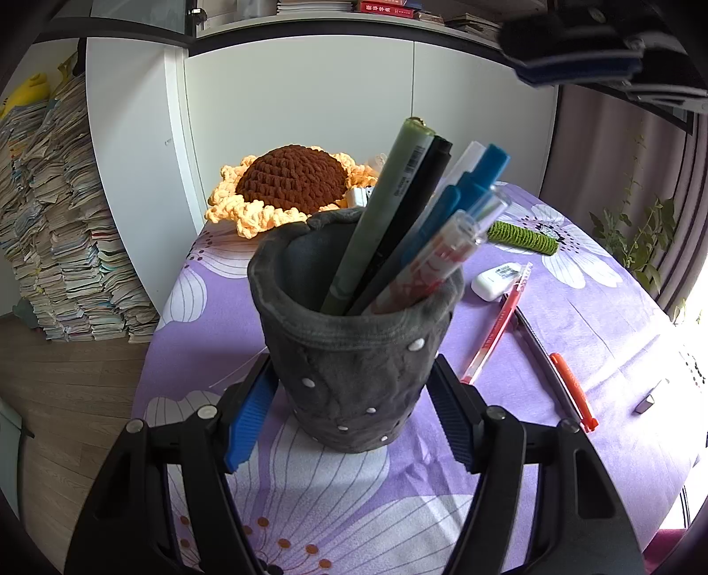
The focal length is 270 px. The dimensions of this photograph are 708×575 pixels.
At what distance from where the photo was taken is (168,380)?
0.148 meters

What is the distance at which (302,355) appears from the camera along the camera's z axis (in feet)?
0.227

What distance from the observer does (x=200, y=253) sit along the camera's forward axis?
26.3 centimetres

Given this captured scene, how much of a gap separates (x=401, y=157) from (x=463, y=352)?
14.6cm

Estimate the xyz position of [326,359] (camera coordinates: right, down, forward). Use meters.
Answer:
(-0.008, 0.018, 0.068)

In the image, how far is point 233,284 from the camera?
0.229 meters

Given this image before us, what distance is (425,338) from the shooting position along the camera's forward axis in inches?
2.73

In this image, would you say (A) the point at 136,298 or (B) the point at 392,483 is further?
(A) the point at 136,298

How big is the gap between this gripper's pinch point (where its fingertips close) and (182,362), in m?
0.129

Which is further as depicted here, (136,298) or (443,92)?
(136,298)

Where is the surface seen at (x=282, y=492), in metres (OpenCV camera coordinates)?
(-0.036, 0.101, 0.104)

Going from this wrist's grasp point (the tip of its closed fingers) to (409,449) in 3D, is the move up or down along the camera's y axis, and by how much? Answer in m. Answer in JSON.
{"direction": "down", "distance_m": 0.050}

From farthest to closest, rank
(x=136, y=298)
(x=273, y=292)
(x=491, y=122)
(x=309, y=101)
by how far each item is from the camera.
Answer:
(x=136, y=298)
(x=491, y=122)
(x=309, y=101)
(x=273, y=292)

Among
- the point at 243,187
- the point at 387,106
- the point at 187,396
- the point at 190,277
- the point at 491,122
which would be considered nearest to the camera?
the point at 187,396

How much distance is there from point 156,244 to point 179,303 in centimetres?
48.9

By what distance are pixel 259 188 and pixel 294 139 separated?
37.5cm

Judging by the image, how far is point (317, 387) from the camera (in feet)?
0.256

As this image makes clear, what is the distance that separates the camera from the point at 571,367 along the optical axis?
0.504 feet

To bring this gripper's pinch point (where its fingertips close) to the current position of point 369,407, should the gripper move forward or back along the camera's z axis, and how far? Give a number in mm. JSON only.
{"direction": "back", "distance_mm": 43}

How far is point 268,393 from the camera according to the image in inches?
4.07

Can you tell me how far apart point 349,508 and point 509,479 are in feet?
0.288

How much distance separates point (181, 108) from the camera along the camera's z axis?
0.405 m

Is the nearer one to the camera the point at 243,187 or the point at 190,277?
the point at 190,277

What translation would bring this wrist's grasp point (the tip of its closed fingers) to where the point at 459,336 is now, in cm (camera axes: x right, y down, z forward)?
(7.5, -0.1, 5.4)

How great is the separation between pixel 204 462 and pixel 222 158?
0.643 meters

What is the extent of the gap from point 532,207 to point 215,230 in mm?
499

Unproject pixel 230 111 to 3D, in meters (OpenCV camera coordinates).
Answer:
(-0.274, -0.390, 0.455)
